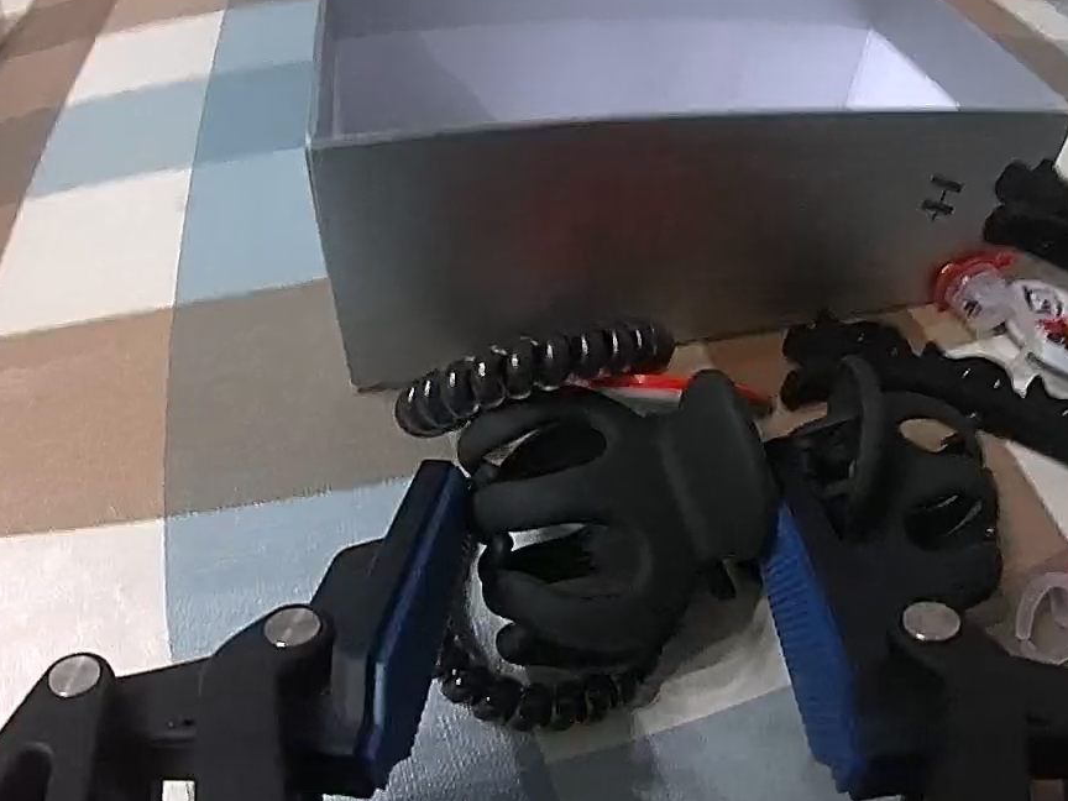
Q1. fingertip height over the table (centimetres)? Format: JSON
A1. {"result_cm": 2.1}

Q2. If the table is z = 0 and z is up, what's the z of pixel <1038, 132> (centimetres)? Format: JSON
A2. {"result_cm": 5.7}

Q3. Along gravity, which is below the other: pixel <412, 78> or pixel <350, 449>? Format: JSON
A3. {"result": "pixel <350, 449>"}

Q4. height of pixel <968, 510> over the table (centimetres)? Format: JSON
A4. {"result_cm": 2.3}

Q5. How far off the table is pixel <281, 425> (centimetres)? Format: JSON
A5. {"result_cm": 0.0}

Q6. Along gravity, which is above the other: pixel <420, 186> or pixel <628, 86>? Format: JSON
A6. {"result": "pixel <420, 186>"}

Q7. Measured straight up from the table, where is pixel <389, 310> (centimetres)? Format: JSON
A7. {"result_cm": 2.6}

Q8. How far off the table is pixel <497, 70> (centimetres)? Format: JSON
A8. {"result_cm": 2.6}

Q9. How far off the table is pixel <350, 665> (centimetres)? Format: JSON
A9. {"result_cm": 5.4}

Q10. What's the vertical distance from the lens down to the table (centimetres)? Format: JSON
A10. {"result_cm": 13.6}

